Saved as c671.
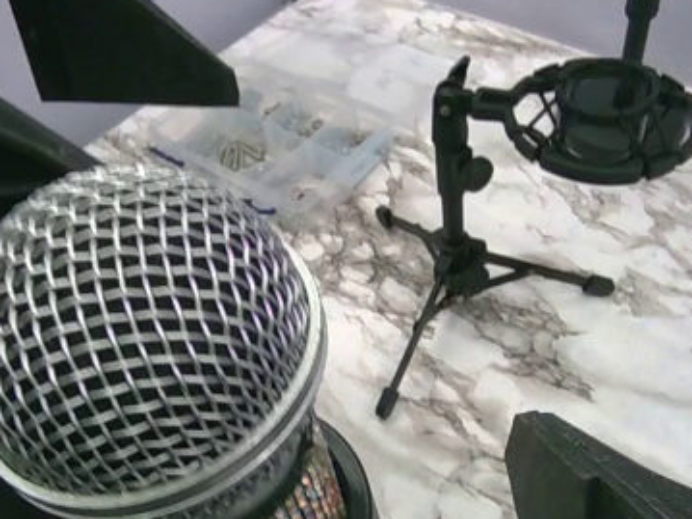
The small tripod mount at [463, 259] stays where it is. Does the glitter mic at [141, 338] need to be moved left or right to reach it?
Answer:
Right.
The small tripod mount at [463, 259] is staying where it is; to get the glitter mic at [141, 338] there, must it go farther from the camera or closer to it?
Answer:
Farther.
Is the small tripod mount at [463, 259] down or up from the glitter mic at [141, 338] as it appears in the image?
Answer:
Up.
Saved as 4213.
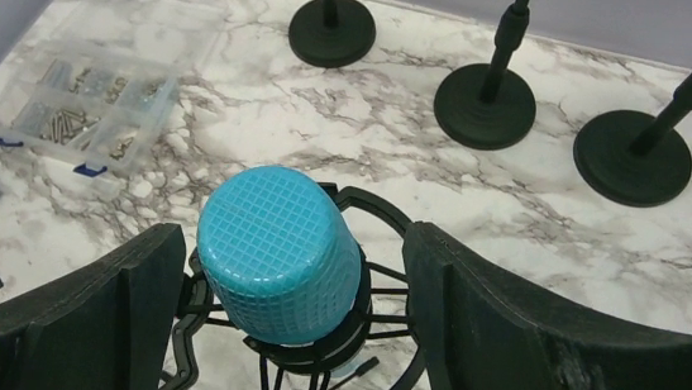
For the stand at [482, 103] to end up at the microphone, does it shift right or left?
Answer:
Left.
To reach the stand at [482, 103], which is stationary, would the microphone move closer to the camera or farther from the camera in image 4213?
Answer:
Farther.
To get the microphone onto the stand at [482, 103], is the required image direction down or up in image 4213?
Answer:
Up.
